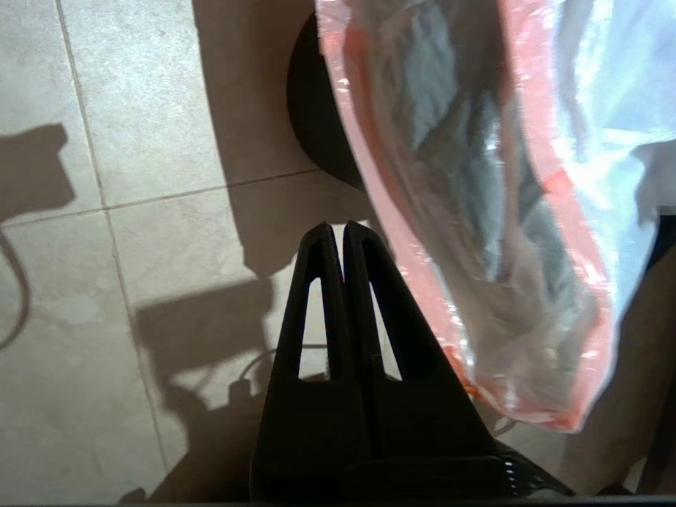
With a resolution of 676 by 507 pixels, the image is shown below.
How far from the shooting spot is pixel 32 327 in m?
0.40

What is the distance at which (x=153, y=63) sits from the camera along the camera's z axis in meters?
0.39

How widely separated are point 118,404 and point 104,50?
33.5cm

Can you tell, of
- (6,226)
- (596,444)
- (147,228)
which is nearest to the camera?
(6,226)

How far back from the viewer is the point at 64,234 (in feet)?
1.28

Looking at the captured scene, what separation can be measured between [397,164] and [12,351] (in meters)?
0.37

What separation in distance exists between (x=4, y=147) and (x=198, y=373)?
28.5 cm

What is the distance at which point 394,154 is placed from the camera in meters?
0.28

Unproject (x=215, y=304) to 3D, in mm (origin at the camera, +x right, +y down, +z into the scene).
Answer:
(-129, 53, 490)

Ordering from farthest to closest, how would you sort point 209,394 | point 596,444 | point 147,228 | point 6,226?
point 596,444 → point 209,394 → point 147,228 → point 6,226

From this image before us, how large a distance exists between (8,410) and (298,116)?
0.39m

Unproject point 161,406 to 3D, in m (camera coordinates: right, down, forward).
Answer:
(-0.191, 0.164, 0.497)

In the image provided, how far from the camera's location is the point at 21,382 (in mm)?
410

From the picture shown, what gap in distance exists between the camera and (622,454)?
1.21 metres

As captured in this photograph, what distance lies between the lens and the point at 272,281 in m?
0.52

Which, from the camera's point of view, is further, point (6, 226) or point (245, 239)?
point (245, 239)

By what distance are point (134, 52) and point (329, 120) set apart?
17.5 cm

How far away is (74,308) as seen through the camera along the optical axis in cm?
41.4

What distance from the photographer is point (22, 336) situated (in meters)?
0.40

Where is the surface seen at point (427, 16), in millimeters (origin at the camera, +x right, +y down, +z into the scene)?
(43, -117, 241)

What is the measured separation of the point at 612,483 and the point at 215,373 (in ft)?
3.83

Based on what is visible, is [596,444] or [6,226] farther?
[596,444]

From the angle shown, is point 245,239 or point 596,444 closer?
point 245,239
